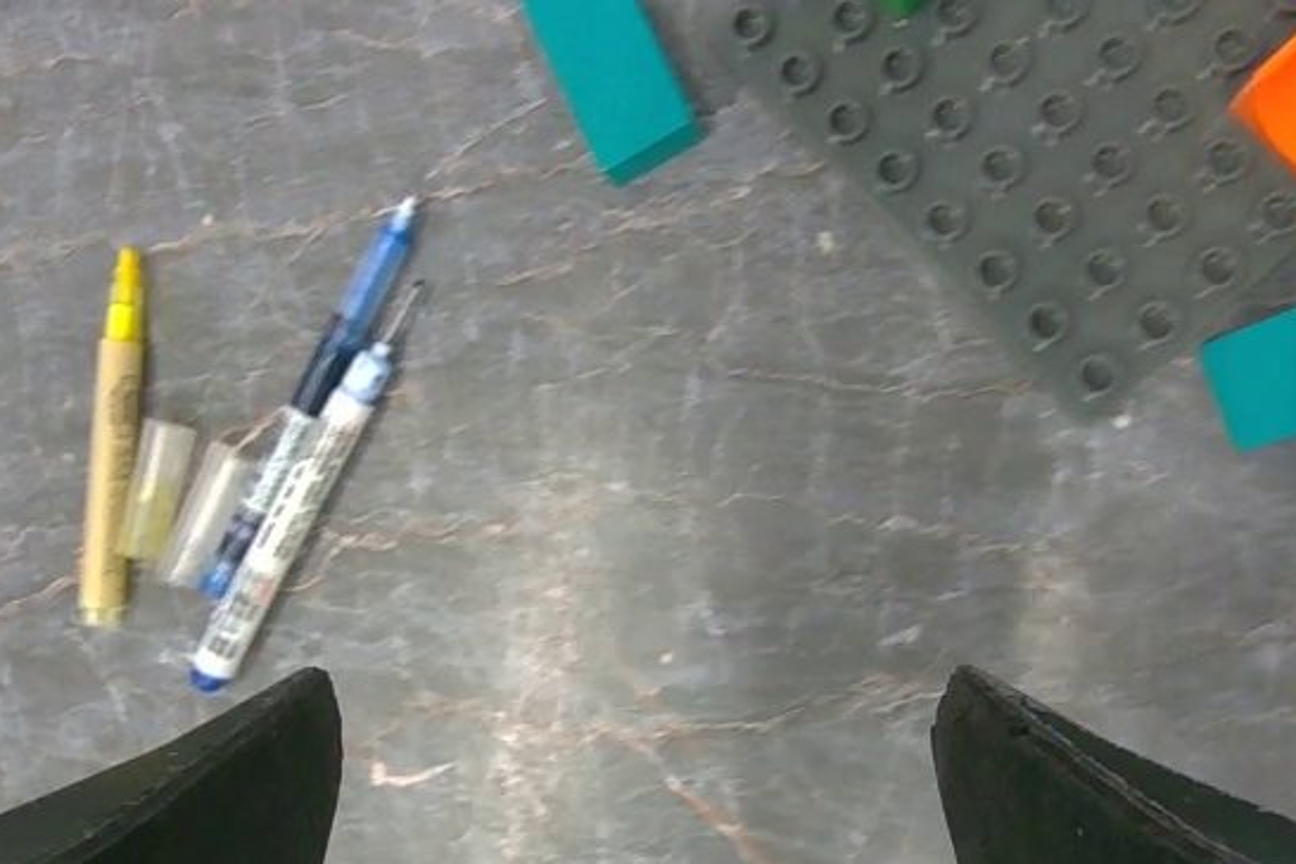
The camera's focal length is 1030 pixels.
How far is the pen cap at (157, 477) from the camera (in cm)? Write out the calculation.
True size: about 3.8 cm
Endpoints: (139, 558), (170, 424)
Apparent size = sqrt((170 - 139)^2 + (558 - 424)^2) = 138 px
Distance = focal length * true size / apparent size = 1030 * 3.8 / 138 = 28.4 cm
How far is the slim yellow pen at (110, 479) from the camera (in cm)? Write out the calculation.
True size: about 10.5 cm
Endpoints: (100, 626), (126, 249)
Apparent size = sqrt((126 - 100)^2 + (626 - 249)^2) = 378 px
Distance = focal length * true size / apparent size = 1030 * 10.5 / 378 = 28.6 cm
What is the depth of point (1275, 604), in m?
0.226
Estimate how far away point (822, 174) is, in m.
0.243
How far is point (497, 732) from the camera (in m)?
0.271
